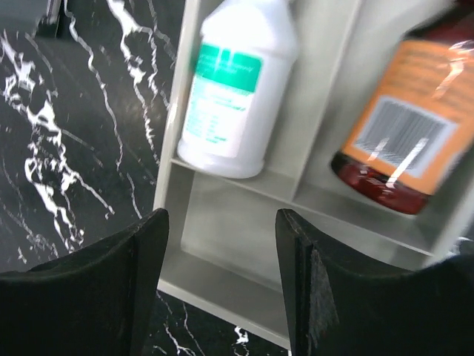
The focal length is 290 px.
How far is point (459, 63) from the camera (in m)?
0.098
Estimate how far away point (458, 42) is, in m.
0.098
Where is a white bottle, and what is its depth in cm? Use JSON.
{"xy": [249, 48], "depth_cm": 11.6}
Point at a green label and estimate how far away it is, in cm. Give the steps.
Position in the image: (223, 66)
Edges: (223, 84), (233, 51)
Size in the image = √((233 − 223)² + (84 − 51)²) = 34 px
Real size ≈ 1.3 cm
Distance from the camera = focal length × real size / size in the image = 290 × 1.3 / 34 = 11.1 cm
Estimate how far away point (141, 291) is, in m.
0.101
